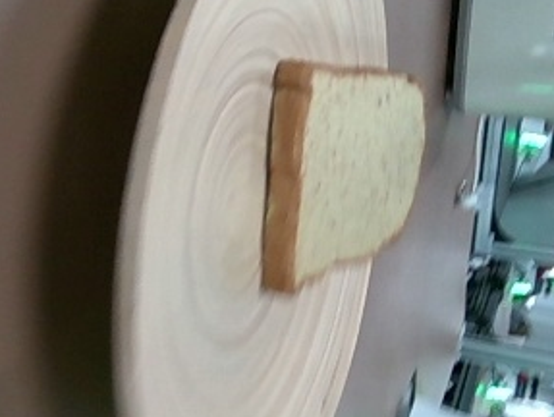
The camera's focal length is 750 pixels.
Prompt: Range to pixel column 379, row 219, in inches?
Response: About 18.0in.

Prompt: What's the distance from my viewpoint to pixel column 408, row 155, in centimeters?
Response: About 49.2cm.

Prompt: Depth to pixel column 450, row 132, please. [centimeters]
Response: About 111.0cm.

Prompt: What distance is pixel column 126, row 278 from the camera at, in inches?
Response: About 8.1in.

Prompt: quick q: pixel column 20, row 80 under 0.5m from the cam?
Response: Yep.

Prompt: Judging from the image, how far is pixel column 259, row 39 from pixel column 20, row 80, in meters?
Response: About 0.134m.

